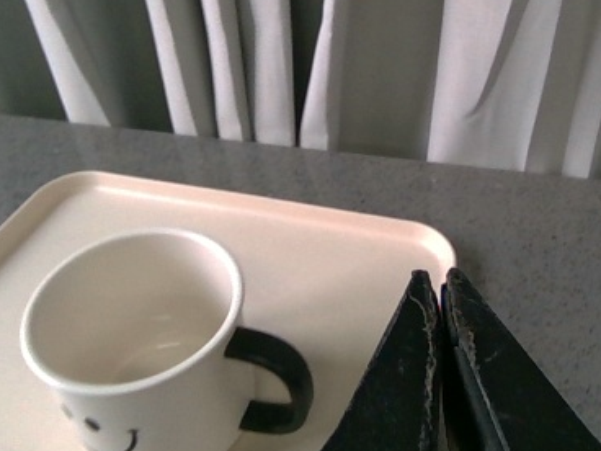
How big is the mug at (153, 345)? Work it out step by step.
Actual span ~ 11.7 cm
Edge pixels: (87, 249), (226, 449)
Span in pixels = sqrt((226 - 87)**2 + (449 - 249)**2) = 244 px
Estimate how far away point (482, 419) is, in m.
0.07
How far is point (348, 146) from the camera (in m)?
0.54
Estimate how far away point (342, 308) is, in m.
0.40
